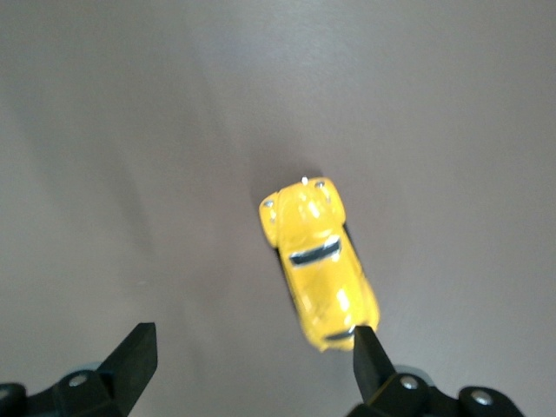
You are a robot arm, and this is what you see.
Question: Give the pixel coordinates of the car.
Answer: (318, 265)

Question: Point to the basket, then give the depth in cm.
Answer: can't see any basket

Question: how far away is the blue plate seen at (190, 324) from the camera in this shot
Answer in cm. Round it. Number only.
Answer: not in this picture

